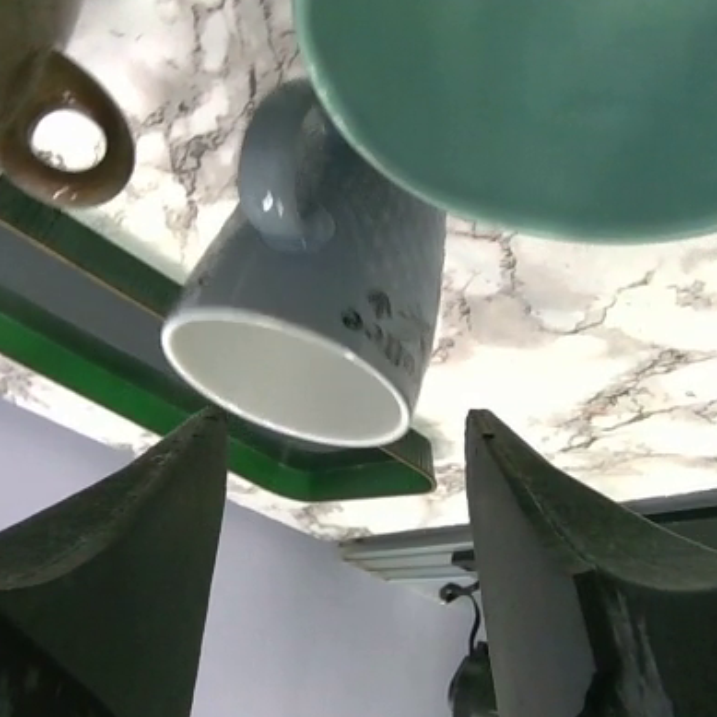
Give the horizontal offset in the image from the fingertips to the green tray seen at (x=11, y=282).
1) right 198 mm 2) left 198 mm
2
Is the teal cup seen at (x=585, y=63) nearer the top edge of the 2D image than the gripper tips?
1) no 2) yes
2
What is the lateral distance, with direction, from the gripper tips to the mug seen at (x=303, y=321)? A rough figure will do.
left 10 mm
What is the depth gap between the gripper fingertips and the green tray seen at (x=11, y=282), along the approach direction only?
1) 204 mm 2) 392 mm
1
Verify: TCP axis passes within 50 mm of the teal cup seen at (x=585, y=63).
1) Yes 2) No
2
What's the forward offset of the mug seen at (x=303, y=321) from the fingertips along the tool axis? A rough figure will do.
25 mm
